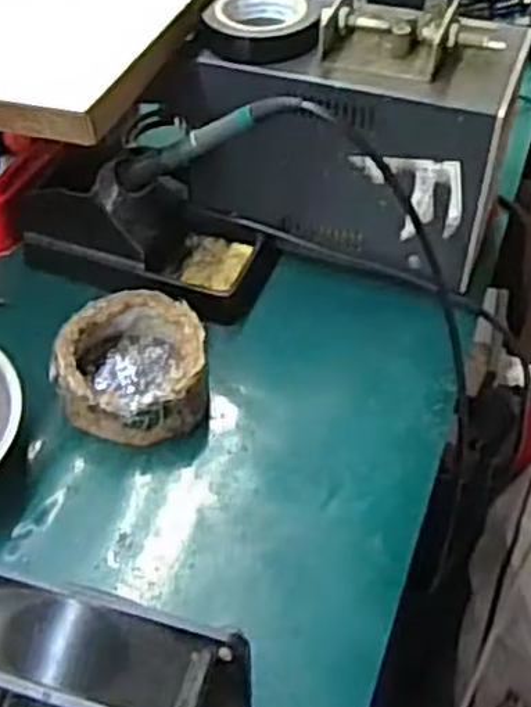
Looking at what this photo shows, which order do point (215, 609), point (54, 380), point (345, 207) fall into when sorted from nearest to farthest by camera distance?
1. point (215, 609)
2. point (54, 380)
3. point (345, 207)

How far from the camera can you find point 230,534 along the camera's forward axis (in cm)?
46.4

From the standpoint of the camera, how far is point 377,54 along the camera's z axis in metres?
0.51

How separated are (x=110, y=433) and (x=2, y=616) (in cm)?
17.3

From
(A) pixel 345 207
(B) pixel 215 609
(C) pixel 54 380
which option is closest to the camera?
(B) pixel 215 609

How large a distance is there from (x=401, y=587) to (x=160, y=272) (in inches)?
9.85

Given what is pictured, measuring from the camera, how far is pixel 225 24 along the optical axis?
19.77 inches

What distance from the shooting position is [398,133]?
495mm

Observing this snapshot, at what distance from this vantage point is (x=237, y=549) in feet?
1.51

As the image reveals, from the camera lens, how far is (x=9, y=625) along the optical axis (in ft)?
1.04

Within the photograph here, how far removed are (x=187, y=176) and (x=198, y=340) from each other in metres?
0.13

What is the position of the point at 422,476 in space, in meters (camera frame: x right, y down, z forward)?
(0.082, 0.064, 0.485)

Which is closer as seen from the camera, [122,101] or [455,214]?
[122,101]

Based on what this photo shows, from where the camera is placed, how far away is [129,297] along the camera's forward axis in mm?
516

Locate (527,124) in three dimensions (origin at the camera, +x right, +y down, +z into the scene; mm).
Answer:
(203, -180, 704)

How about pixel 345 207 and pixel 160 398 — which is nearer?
pixel 160 398

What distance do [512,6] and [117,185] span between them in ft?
1.47

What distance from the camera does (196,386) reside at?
1.585 feet

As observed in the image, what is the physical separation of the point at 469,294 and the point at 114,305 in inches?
8.75

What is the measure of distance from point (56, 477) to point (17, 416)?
0.134 ft

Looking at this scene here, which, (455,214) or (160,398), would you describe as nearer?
(160,398)

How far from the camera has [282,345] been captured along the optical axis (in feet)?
1.80

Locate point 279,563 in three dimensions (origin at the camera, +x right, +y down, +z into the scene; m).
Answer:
(0.006, 0.105, 0.454)
